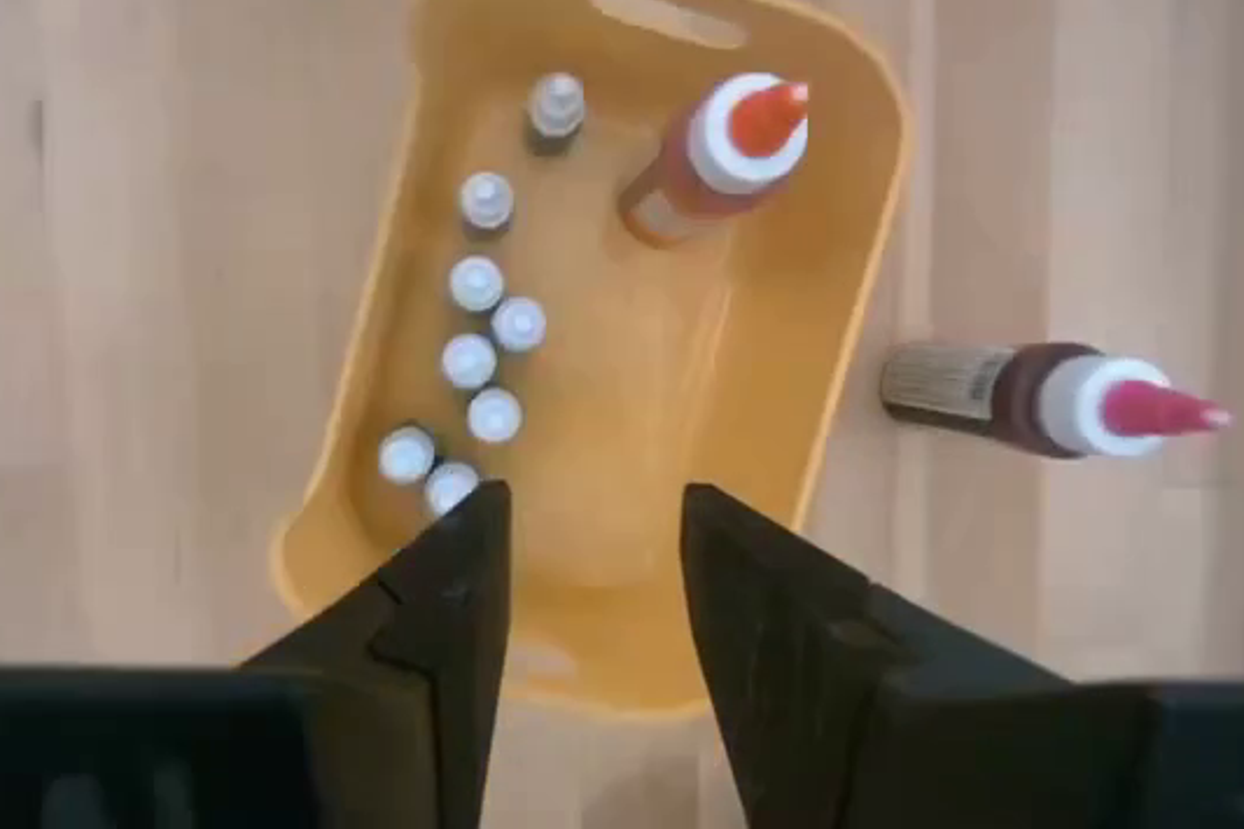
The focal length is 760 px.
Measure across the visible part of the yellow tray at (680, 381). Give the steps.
Physical size ≈ 14.4 cm
Edges: (372, 273), (837, 397)
Apparent size = √((837 − 372)² + (397 − 273)²) = 481 px
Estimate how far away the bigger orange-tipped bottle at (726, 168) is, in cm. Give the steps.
Physical size ≈ 2.9 cm
Edges: (684, 115), (754, 203)
Apparent size = √((754 − 684)² + (203 − 115)²) = 112 px
Distance = focal length × physical size ÷ apparent size = 760 × 2.9 ÷ 112 = 19.7 cm
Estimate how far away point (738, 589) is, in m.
0.088
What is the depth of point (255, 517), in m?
0.286
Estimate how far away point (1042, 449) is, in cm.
22.3
